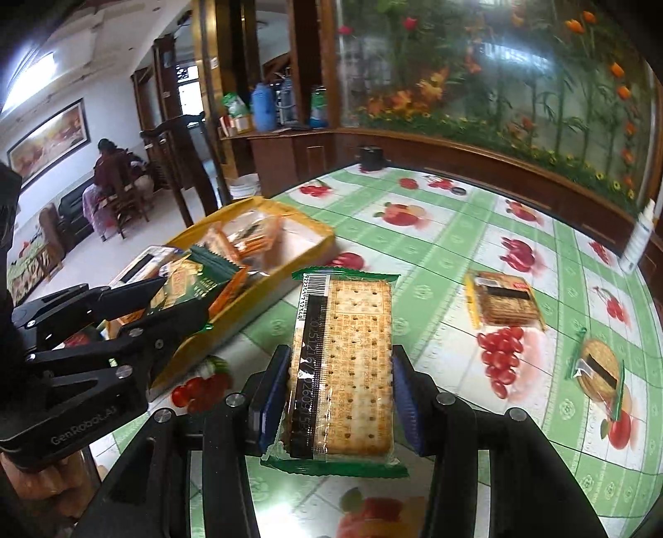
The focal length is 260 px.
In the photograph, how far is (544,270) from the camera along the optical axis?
0.290 m

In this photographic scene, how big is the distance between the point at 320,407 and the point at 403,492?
0.373 ft

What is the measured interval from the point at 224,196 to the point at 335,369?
1266 mm

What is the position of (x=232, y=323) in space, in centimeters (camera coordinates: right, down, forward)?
(-10.4, 3.8, 23.4)

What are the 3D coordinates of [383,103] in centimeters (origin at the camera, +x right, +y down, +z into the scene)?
(24.2, -96.1, 108.4)

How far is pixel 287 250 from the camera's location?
34.2cm

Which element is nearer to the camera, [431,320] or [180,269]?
[180,269]

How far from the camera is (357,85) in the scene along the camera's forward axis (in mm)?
1108

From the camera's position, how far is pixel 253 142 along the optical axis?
1.482m

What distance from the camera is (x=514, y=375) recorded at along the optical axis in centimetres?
18.5

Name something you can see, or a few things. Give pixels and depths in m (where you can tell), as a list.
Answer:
- dark green snack packet (194, 282): 0.139 m
- clear-wrapped cracker pack (341, 364)
- yellow tray (265, 289): 0.252 m
- worktop (456, 248): 0.334 m

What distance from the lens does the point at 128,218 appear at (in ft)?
7.843

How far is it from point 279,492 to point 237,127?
6.832ft

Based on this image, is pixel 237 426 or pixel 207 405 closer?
pixel 237 426

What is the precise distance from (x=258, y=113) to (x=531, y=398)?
188.5 cm

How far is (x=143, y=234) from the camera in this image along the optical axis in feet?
7.102

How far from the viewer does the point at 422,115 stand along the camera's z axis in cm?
101.9

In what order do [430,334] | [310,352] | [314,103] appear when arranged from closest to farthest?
[310,352]
[430,334]
[314,103]
